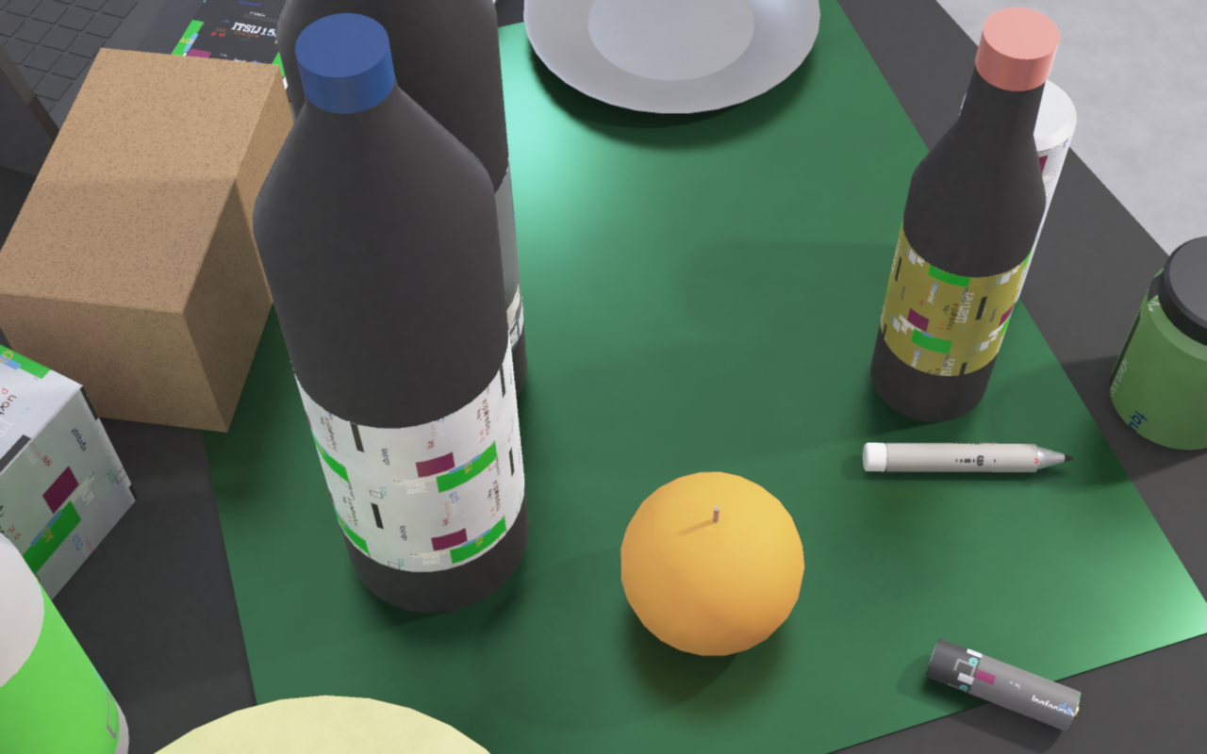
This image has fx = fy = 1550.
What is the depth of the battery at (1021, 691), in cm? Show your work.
Real size ≈ 6.6 cm
Opposite edges: (932, 656), (1077, 713)
Apparent size = √((1077 - 932)² + (713 - 656)²) = 156 px
Distance from the camera = focal length × real size / apparent size = 1550 × 6.6 / 156 = 65.6 cm
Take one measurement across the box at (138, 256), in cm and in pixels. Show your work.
Real size ≈ 19.0 cm
Opposite edges: (120, 418), (161, 54)
Apparent size = √((161 - 120)² + (418 - 54)²) = 366 px
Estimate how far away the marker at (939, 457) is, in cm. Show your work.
Real size ≈ 10.3 cm
Opposite edges: (863, 457), (1072, 457)
Apparent size = 1072 - 863 = 209 px
Distance from the camera = focal length × real size / apparent size = 1550 × 10.3 / 209 = 76.4 cm
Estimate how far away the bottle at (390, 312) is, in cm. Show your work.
Real size ≈ 8.5 cm
Opposite edges: (285, 344), (502, 280)
Apparent size = √((502 - 285)² + (344 - 280)²) = 226 px
Distance from the camera = focal length × real size / apparent size = 1550 × 8.5 / 226 = 58.3 cm
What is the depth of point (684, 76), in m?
0.93
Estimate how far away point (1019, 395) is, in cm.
79.2
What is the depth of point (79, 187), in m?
0.75
